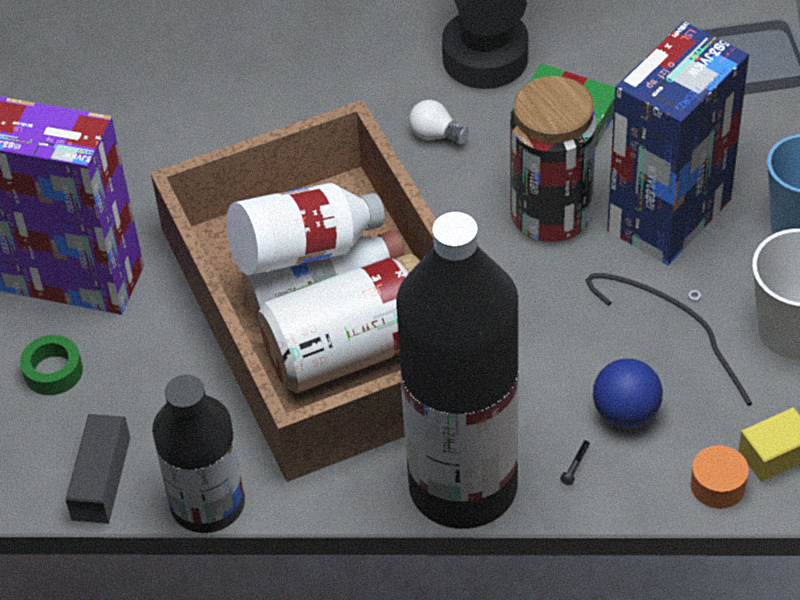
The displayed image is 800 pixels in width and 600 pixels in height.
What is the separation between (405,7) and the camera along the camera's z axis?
2005mm

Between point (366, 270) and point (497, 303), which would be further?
point (366, 270)

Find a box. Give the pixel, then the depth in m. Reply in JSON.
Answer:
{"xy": [675, 141], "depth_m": 1.667}

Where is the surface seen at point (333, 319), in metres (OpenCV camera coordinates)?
(-0.054, 0.016, 1.665)

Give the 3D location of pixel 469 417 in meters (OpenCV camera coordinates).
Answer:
(0.051, 0.086, 1.509)

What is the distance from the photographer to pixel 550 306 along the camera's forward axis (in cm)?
176.3

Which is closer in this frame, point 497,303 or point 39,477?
point 497,303

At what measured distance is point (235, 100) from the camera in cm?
193.5

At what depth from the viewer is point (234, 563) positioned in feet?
8.911

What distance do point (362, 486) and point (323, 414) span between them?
79mm

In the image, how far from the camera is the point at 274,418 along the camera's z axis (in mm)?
1608

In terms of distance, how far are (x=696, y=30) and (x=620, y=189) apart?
0.493 feet

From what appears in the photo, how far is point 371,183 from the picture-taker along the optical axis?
1855 mm

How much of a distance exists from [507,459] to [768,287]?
0.299m

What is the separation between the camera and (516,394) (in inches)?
60.52

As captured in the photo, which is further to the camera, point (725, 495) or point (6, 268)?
point (6, 268)

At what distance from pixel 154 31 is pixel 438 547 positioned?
0.644 metres

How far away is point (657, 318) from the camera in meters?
1.750
